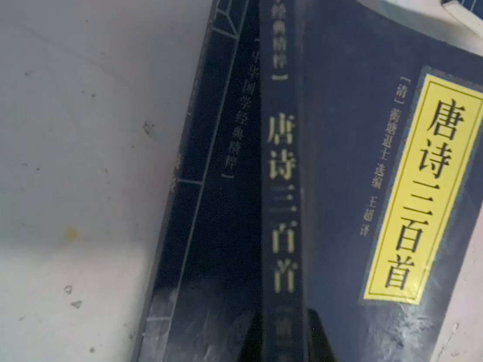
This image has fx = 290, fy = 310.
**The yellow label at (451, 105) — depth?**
It's roughly 0.114m from the lens.

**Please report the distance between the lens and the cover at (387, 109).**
Somewhere near 0.110m.

